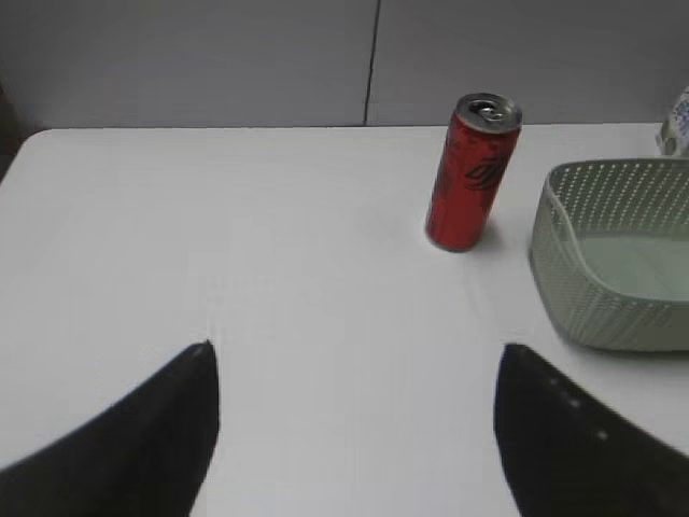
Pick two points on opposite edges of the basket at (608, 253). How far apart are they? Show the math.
Physical span ≈ 16.4 cm
Edge pixels: (609, 161), (609, 349)
Span in the image = 349 - 161 = 188 px
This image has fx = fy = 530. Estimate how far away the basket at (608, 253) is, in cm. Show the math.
Distance = focal length * physical span / span in the image = 530 * 16.4 / 188 = 46.2 cm
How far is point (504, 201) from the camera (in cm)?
56.5
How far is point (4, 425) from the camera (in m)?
0.376
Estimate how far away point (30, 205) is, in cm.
52.5
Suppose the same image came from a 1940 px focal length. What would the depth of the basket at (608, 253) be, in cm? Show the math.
Distance = focal length * physical span / span in the image = 1940 * 16.4 / 188 = 169.2 cm
